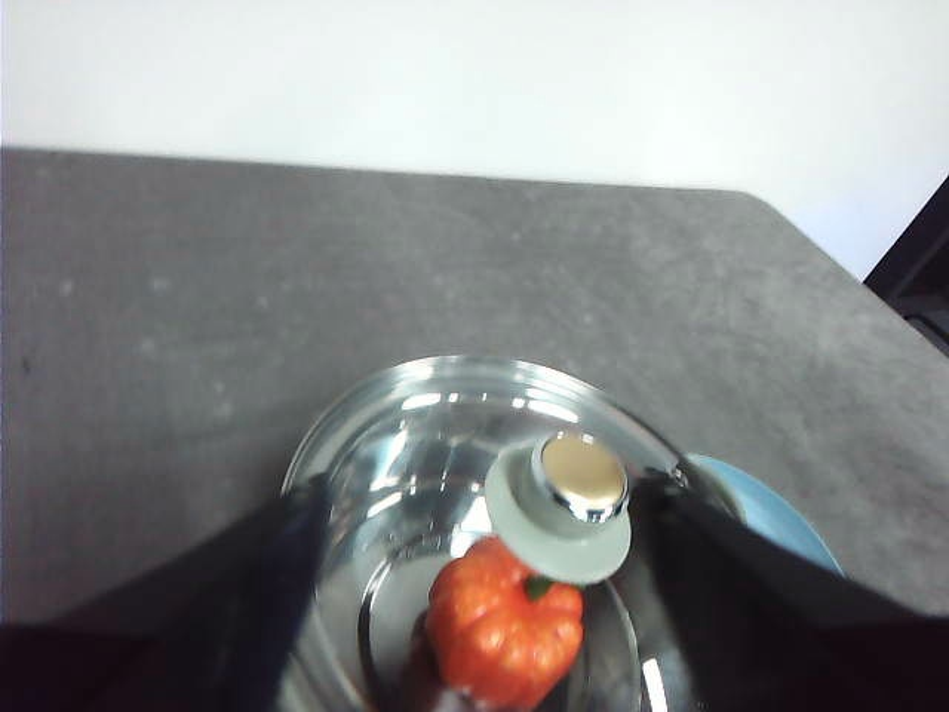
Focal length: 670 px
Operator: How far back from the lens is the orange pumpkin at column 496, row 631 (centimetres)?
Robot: Roughly 31.2 centimetres
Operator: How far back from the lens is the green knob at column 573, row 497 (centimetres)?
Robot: Roughly 26.9 centimetres
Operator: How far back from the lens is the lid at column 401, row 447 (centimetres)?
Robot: Roughly 37.3 centimetres
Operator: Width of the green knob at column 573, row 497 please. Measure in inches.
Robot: Roughly 2.3 inches
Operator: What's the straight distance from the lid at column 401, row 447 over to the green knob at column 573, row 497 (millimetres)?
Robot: Roughly 132 millimetres
